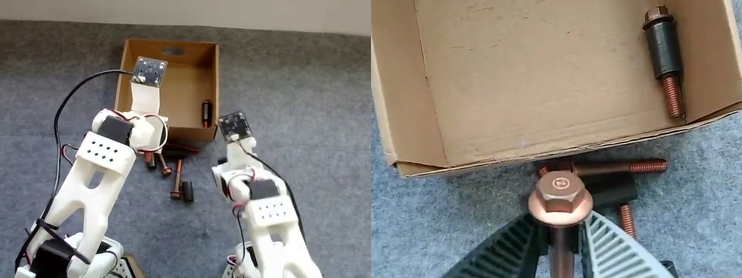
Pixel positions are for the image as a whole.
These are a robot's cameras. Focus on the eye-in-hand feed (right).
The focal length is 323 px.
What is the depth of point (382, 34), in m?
0.171
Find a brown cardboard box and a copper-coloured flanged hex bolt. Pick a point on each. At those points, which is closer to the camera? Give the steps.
Brown cardboard box: at (519, 72), depth ≈ 22.0 cm
Copper-coloured flanged hex bolt: at (560, 201), depth ≈ 10.7 cm
Compare the depths: 10.7 < 22.0
Closer: copper-coloured flanged hex bolt
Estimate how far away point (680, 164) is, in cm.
20.8
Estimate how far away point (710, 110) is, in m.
0.177
